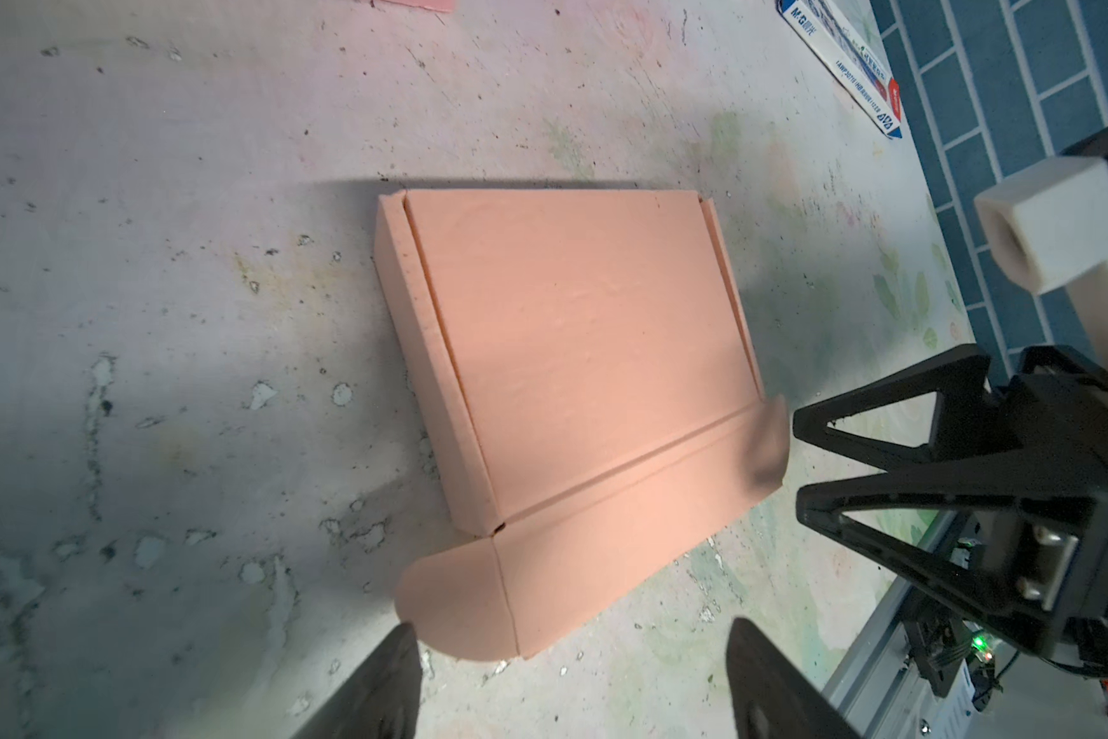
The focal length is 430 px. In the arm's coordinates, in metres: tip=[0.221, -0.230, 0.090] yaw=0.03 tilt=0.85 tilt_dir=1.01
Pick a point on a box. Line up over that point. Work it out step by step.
Box: at (609, 438)
Spot straight below the gripper: (490, 601)
Error right in the image ≈ 0.042 m
Error up in the image ≈ 0.047 m
Image right, in the arm's axes = (cos(yaw), sin(yaw)) = (cos(0.03), sin(0.03)) = (1.000, 0.030)
Image up, in the arm's axes = (-sin(yaw), cos(yaw)) = (-0.030, 1.000)
Move = error right · image right + error up · image up = 0.042 · (1.000, 0.030) + 0.047 · (-0.030, 1.000) = (0.041, 0.048) m
Goal = tip + move = (0.221, -0.230) + (0.041, 0.048) = (0.262, -0.182) m
Length of the move = √(0.041² + 0.048²) = 0.063 m
Lined up before moving (within 0.02 m)? 0.063 ≥ 0.02, so no
